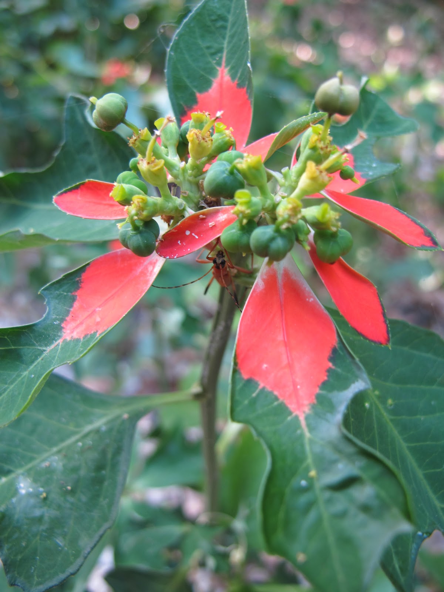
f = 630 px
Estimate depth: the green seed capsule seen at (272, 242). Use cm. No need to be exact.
8 centimetres
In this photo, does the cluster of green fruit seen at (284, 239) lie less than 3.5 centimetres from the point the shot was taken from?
no
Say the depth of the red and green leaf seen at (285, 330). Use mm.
83 millimetres
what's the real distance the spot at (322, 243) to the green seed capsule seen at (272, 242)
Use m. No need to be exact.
0.01 metres
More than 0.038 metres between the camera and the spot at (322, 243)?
yes
